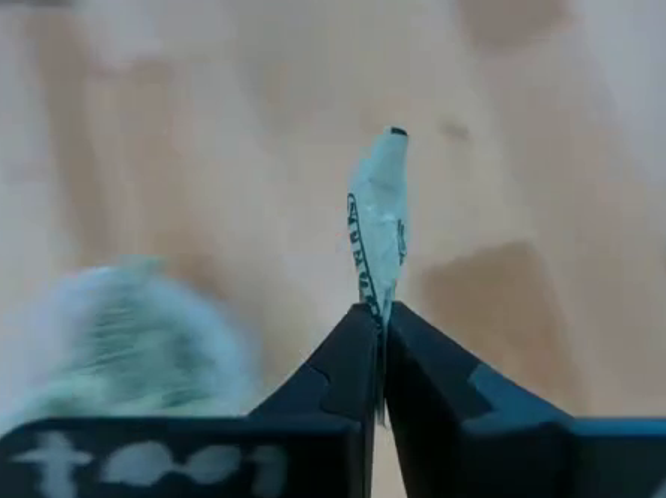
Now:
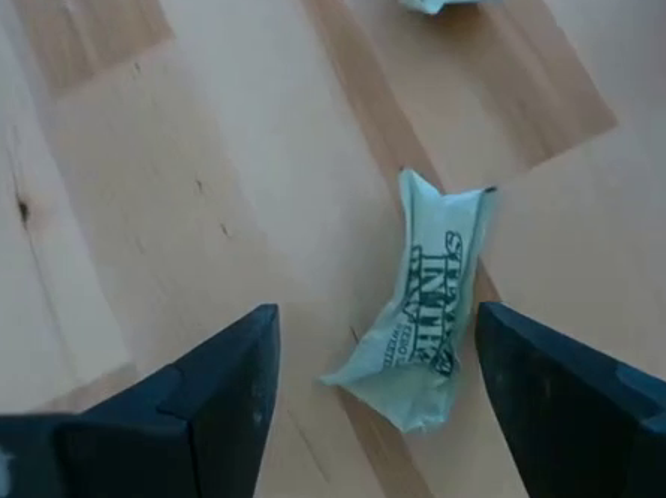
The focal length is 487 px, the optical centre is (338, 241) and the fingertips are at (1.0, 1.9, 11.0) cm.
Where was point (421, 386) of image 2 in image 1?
out of view
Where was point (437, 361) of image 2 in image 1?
out of view
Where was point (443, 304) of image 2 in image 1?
out of view
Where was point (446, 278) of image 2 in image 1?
out of view
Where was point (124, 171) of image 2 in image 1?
[532, 111]
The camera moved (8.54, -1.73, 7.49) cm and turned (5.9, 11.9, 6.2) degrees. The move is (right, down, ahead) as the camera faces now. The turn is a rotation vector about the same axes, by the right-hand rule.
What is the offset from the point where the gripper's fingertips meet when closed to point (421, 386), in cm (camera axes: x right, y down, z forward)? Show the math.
Match in image 1: out of view, so can't triangulate
Depth by eye ≈ 10.4 cm
Right of the camera = (x - centre x) * depth / focal length = (421 - 338) * 10.4 / 487 = 1.8 cm
Down from the camera = (y - centre y) * depth / focal length = (386 - 241) * 10.4 / 487 = 3.1 cm
Offset = (right, down, depth) - fingertips = (1.8, 3.1, 10.4) - (1.0, 1.9, 11.0) = (0.8, 1.2, -0.6) cm
Would the fingertips close on that exact spot? yes
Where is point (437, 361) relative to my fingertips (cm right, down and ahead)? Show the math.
Match in image 1: out of view, so can't triangulate
Depth by eye ≈ 10.4 cm
Right of the camera = (x - centre x) * depth / focal length = (437 - 338) * 10.4 / 487 = 2.1 cm
Down from the camera = (y - centre y) * depth / focal length = (361 - 241) * 10.4 / 487 = 2.6 cm
Offset = (right, down, depth) - fingertips = (2.1, 2.6, 10.4) - (1.0, 1.9, 11.0) = (1.1, 0.7, -0.6) cm
Would the fingertips close on that exact spot? yes
